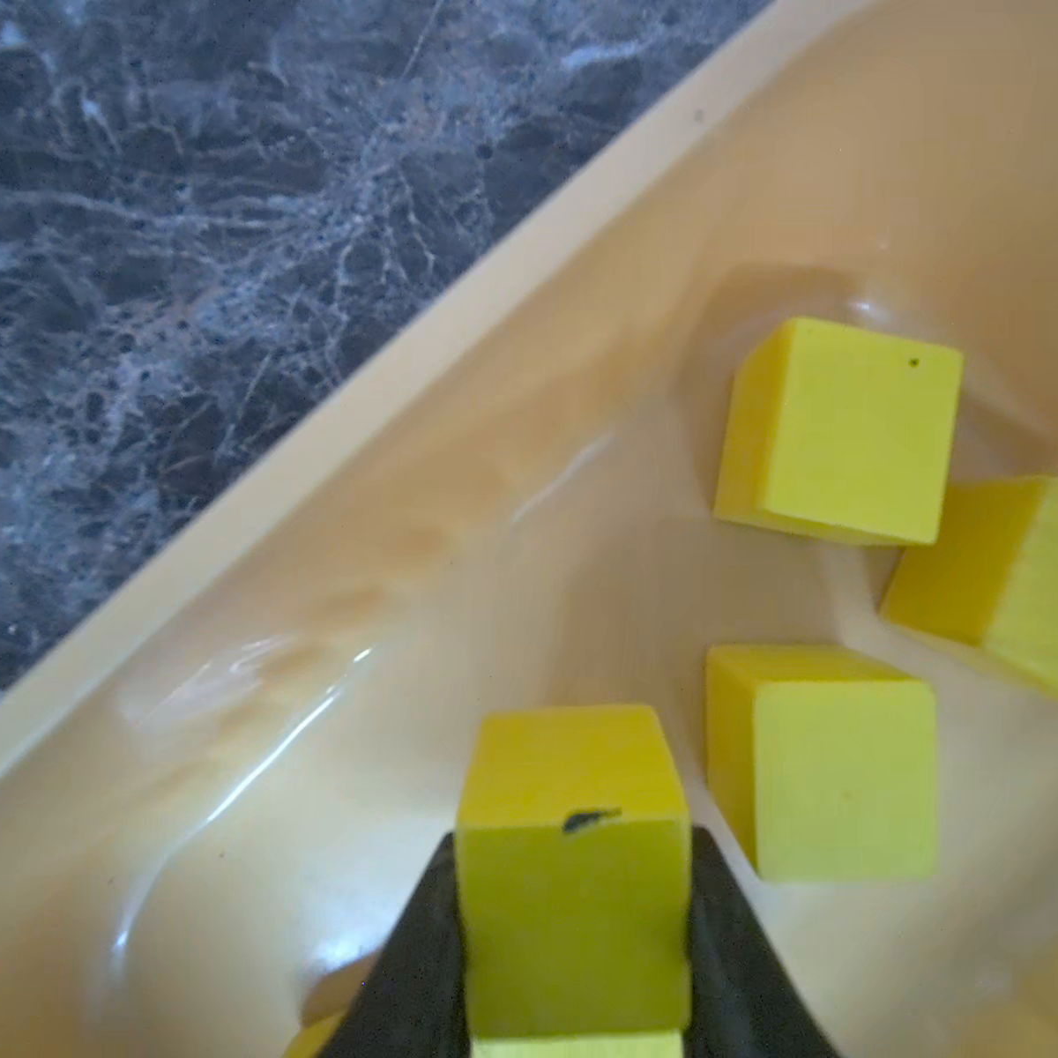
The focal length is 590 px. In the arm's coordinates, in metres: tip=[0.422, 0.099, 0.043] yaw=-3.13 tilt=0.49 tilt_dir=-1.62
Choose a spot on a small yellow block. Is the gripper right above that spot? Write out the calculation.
Small yellow block: at (1047, 585)
Where the gripper would land: (580, 862)
Offset right in the picture ≈ 0.074 m
Offset up in the picture ≈ 0.041 m
Picture right, in the arm's axes = (cos(yaw), sin(yaw)) = (cos(-3.13), sin(-3.13)) = (-1.000, -0.012)
Picture up, in the arm's axes = (-sin(yaw), cos(yaw)) = (0.012, -1.000)
Move = offset right × picture right + offset up × picture up = 0.074 × (-1.000, -0.012) + 0.041 × (0.012, -1.000) = (-0.074, -0.042) m
New position = tip + move = (0.422, 0.099) + (-0.074, -0.042) = (0.348, 0.057) m
Length of the move = √((-0.074)² + (-0.042)²) = 0.085 m
Lined up (within 0.02 m)? 0.085 ≥ 0.02, so no
